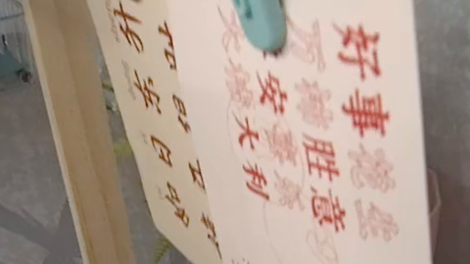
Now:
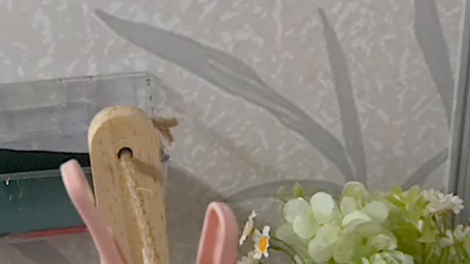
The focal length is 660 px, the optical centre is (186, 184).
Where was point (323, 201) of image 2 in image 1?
hidden
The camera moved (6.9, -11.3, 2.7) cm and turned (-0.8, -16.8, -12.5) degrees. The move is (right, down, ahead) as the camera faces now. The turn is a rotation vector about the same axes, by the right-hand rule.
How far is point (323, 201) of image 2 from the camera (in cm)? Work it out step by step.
Match in image 1: hidden, so can't triangulate
Estimated depth ~ 46.8 cm
